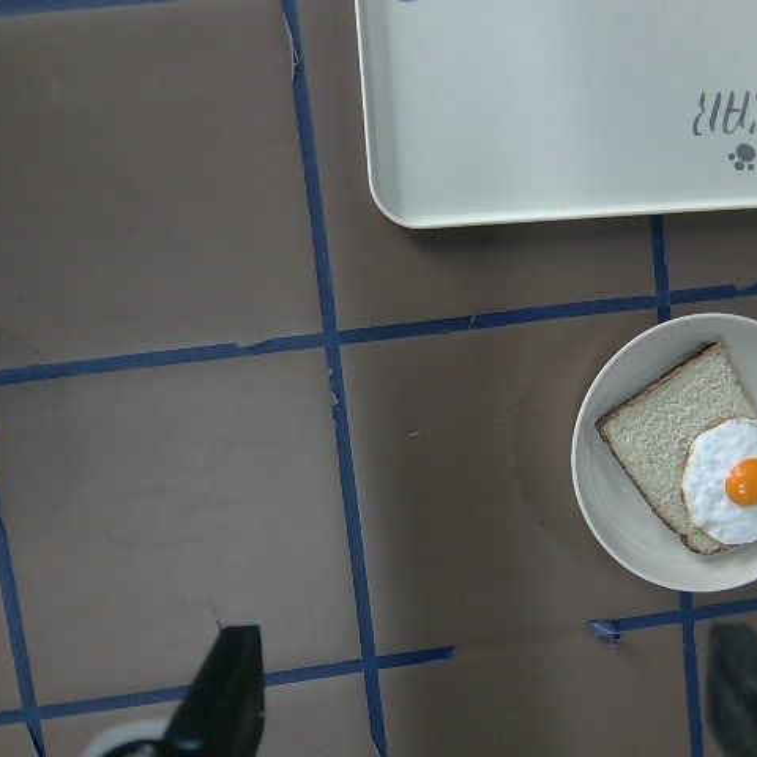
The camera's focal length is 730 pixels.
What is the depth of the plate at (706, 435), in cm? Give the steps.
True size ≈ 20.0 cm
Endpoints: (706, 314), (706, 590)
Apparent size = 590 − 314 = 276 px
Depth = focal length × true size ÷ apparent size = 730 × 20.0 ÷ 276 = 52.9 cm
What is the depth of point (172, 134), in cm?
49.3
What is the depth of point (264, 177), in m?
0.500
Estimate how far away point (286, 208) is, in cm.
50.3
